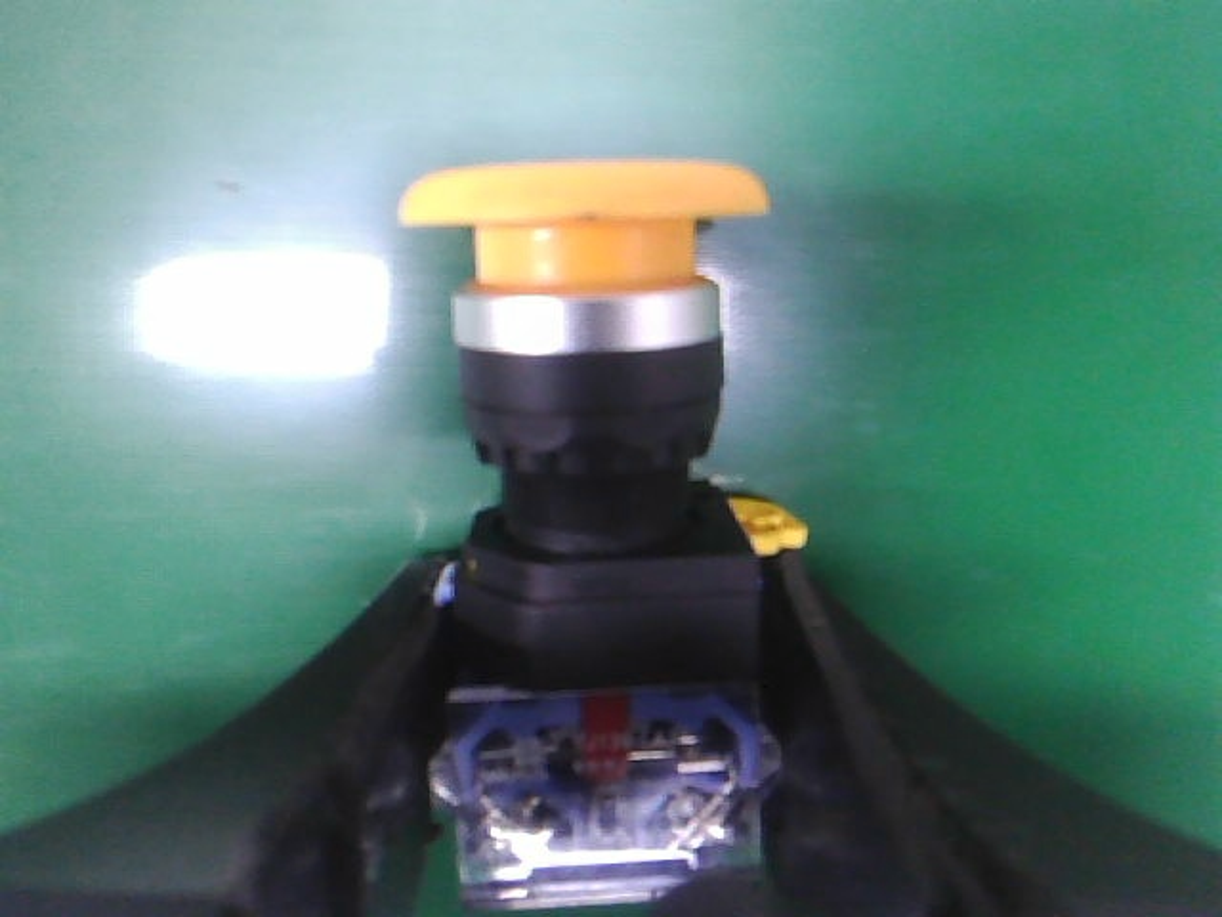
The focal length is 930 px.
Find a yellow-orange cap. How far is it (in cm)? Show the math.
Location: (583, 191)
Opposite edges: (583, 163), (583, 289)
Size in the image = 289 - 163 = 126 px
Real size: about 1.2 cm
Distance from the camera = focal length * real size / size in the image = 930 * 1.2 / 126 = 8.9 cm
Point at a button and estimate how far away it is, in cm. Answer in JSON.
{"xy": [583, 344], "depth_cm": 9.3}
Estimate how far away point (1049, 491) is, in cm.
13.2
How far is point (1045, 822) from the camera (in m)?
0.071
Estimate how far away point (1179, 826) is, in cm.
14.0
